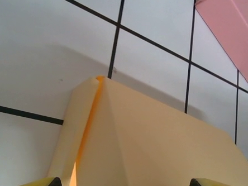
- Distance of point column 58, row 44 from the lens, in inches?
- 6.9in
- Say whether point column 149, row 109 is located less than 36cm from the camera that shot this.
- yes
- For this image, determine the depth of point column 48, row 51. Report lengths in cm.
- 17.1cm
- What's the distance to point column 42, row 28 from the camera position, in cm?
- 17.0cm
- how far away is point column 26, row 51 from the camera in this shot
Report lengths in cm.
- 16.1cm
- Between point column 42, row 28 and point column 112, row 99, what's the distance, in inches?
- 3.2in
